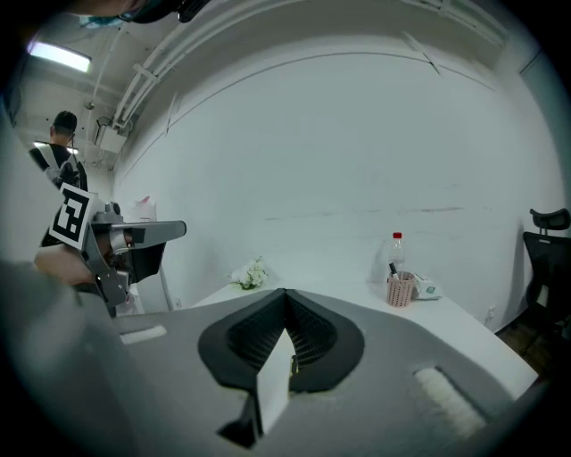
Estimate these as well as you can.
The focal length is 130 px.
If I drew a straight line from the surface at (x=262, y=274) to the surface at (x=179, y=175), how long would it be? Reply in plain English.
I get 102.4 cm.
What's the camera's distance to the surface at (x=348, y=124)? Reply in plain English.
Maybe 50.5 cm.
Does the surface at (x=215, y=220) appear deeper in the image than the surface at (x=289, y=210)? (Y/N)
Y
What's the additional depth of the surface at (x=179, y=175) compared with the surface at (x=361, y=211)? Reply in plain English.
Just about 36.9 cm.
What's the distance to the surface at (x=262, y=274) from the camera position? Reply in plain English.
57.2 cm from the camera.
